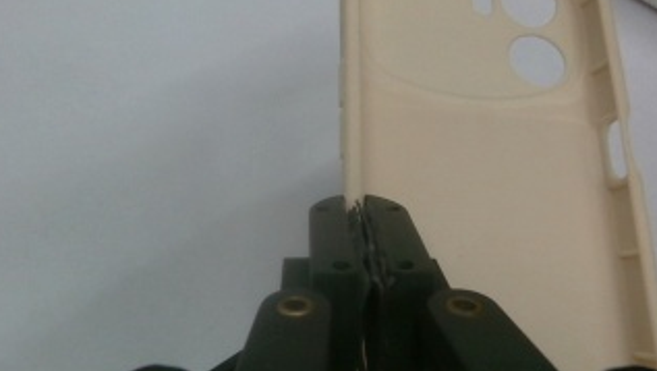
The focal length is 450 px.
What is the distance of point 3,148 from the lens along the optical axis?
0.18m

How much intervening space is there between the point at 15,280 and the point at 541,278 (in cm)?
16.4

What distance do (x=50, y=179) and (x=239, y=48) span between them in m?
0.11

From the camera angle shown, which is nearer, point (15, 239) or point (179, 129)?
point (15, 239)

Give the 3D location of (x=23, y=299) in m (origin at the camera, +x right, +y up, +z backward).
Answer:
(-0.102, -0.038, -0.144)

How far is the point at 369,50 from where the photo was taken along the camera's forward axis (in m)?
0.15

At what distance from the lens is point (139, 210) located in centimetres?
17.0

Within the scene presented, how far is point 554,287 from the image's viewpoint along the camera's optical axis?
113 mm

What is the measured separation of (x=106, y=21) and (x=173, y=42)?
0.120ft

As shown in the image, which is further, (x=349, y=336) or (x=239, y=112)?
(x=239, y=112)

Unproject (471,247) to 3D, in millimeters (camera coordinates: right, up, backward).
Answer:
(37, -16, -118)

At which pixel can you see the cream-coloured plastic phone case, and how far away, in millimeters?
(494, 166), 126 millimeters

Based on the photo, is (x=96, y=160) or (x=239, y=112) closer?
(x=96, y=160)

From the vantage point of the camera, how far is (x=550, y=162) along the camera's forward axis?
0.404ft

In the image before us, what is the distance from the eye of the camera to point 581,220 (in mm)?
119

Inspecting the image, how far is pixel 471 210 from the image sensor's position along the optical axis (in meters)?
0.12

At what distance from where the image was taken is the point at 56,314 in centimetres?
14.3
